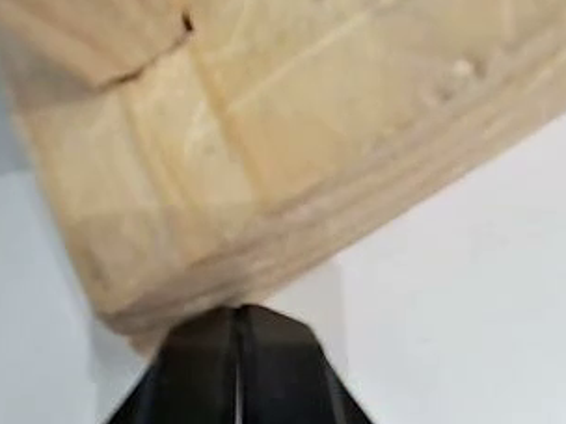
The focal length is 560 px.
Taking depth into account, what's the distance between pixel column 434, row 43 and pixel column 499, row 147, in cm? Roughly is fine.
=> Somewhere around 3 centimeters.
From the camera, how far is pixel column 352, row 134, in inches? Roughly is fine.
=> The camera is 3 inches from pixel column 352, row 134.
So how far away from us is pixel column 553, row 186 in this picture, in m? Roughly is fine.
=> It's 0.10 meters away.
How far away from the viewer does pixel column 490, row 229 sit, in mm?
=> About 102 millimeters.
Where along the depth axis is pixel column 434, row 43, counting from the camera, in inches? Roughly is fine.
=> The camera is 3 inches from pixel column 434, row 43.
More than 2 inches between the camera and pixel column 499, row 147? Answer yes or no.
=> yes
